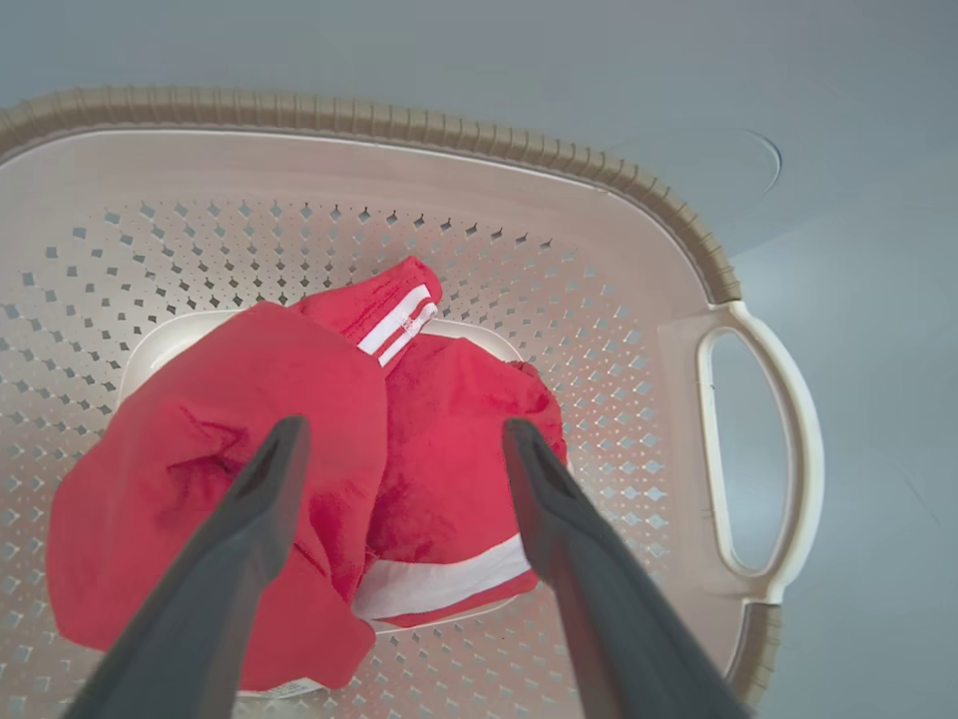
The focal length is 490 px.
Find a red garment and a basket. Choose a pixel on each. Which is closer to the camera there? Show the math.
Red garment: pixel (449, 567), depth ≈ 20.5 cm
Basket: pixel (121, 213), depth ≈ 18.5 cm
Depths: 18.5 < 20.5
Answer: basket
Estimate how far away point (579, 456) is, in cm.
23.6
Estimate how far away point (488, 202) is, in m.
0.207
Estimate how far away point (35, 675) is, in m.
0.156
